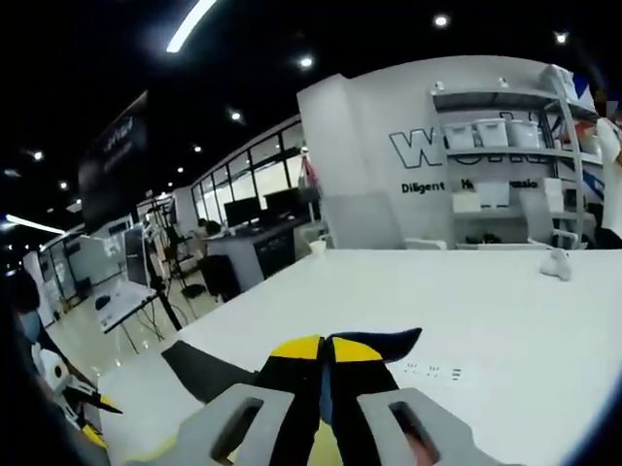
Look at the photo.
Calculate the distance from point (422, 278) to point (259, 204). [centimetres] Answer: 282.8 centimetres
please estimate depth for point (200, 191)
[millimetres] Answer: 5272 millimetres
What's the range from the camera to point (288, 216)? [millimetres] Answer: 2722 millimetres
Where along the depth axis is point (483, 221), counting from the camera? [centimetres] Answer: 170.5 centimetres
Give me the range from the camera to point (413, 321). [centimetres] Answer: 40.7 centimetres
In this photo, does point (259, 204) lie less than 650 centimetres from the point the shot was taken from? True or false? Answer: true
